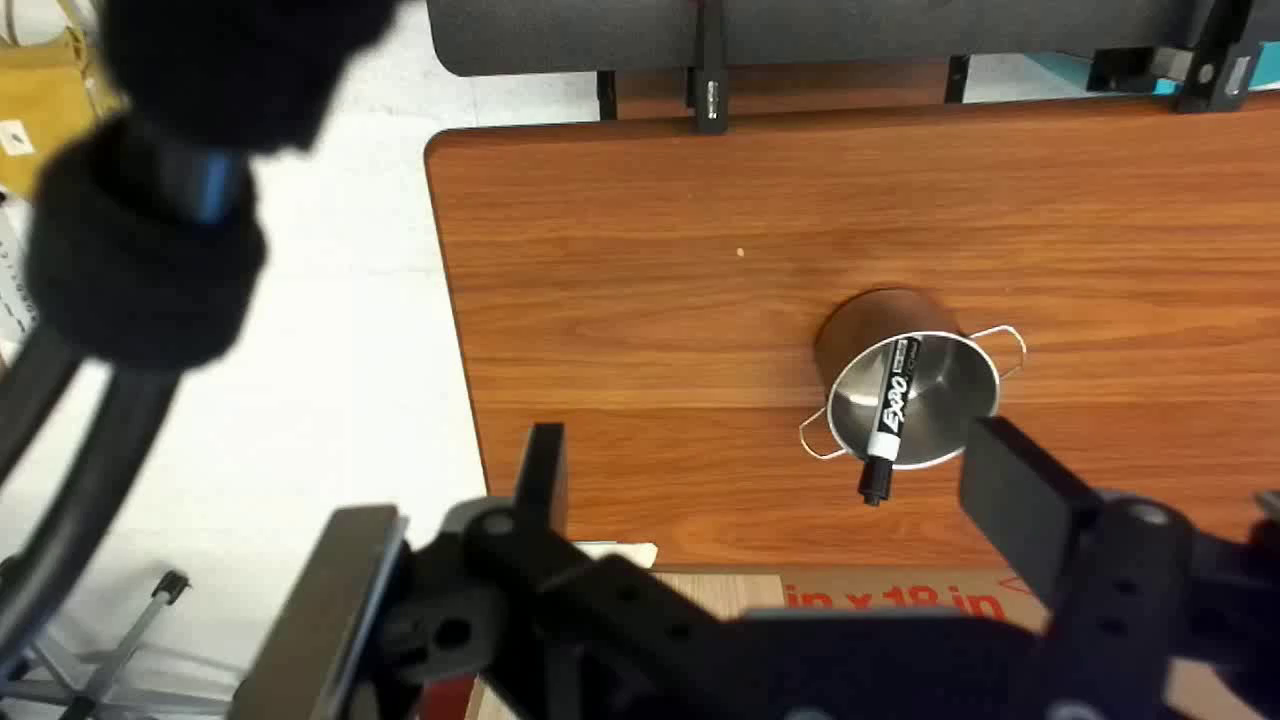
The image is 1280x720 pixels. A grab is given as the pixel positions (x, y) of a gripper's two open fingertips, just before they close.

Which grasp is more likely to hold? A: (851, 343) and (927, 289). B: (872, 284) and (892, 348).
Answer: B

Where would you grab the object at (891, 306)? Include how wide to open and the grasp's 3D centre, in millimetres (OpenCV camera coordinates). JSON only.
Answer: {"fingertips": [[846, 290], [883, 356]], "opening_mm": 52, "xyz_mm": [136, -24, 447]}

